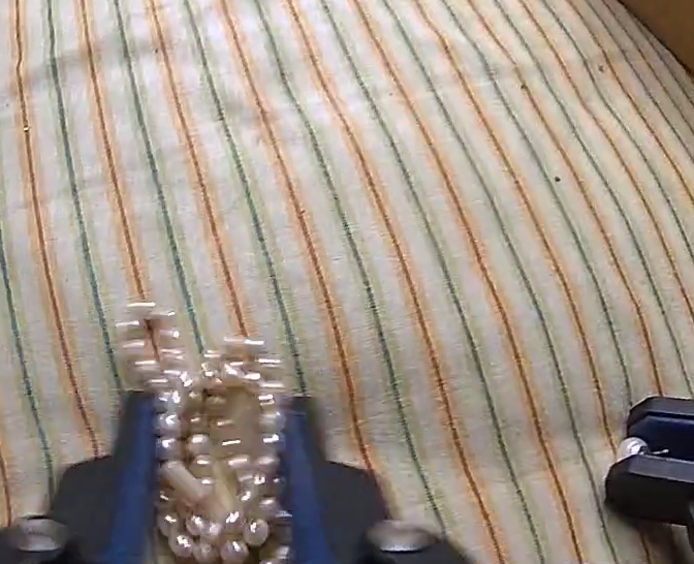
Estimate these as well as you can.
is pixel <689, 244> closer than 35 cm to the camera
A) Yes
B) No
A
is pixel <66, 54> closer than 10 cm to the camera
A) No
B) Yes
A
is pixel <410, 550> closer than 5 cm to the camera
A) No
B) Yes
A
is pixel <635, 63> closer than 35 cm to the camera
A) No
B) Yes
B
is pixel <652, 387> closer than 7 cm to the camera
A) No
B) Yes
A
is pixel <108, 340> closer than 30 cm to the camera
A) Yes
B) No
A
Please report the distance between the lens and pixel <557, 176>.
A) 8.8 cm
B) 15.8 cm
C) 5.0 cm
B
